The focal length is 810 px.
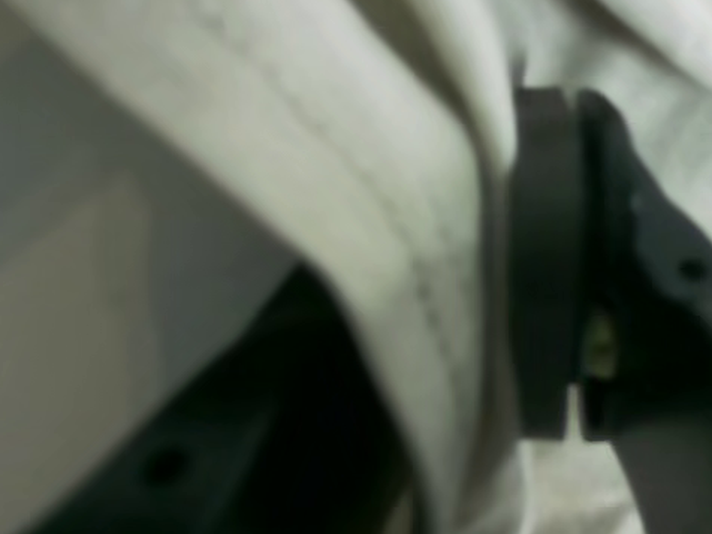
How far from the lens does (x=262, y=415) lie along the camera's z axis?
0.237 feet

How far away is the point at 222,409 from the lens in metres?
0.074

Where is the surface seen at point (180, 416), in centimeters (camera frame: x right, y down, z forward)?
(-1.4, 1.2, 7.4)

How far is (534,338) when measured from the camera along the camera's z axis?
0.310 ft

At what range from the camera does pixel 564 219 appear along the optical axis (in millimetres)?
92

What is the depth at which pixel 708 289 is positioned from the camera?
0.078 metres

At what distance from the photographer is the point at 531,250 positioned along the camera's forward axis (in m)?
0.092

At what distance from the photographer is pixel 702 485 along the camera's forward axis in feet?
0.250

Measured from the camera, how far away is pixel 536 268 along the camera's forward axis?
92 millimetres

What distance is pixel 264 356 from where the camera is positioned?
0.080 metres
